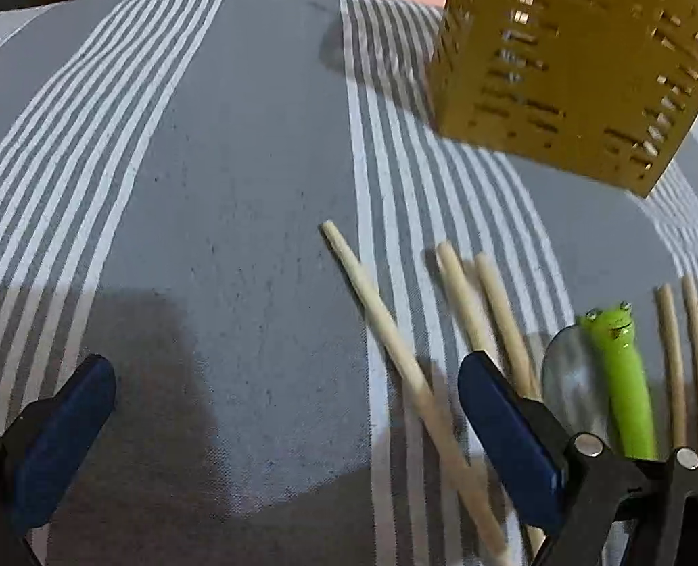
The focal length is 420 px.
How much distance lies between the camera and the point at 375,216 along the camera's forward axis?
6.39 inches

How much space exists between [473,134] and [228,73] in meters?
0.136

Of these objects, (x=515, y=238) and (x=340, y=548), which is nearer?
(x=340, y=548)

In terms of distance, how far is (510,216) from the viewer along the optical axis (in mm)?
176

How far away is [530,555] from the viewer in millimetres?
101

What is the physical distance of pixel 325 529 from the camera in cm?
10.0

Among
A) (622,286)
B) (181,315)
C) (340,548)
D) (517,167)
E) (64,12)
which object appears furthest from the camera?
(64,12)

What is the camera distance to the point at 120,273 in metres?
0.128

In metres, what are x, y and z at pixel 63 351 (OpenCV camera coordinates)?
(-0.089, 0.024, 0.108)

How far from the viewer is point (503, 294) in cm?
14.8

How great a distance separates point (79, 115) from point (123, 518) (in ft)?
0.610

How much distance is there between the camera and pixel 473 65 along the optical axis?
0.559ft

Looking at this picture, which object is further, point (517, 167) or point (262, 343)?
point (517, 167)

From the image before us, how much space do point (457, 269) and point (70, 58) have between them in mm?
261

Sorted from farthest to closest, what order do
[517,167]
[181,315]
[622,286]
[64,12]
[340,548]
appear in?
[64,12] > [517,167] > [622,286] > [181,315] > [340,548]

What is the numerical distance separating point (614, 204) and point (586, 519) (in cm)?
19.8

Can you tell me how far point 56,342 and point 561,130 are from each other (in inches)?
9.57

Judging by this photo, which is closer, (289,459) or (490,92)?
(289,459)

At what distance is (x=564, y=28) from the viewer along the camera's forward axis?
0.145 metres

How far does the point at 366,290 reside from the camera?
140mm

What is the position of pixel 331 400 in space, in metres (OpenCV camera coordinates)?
(-0.005, 0.035, 0.121)

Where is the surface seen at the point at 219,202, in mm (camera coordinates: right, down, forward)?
(-49, -31, 152)

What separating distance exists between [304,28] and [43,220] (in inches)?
8.21
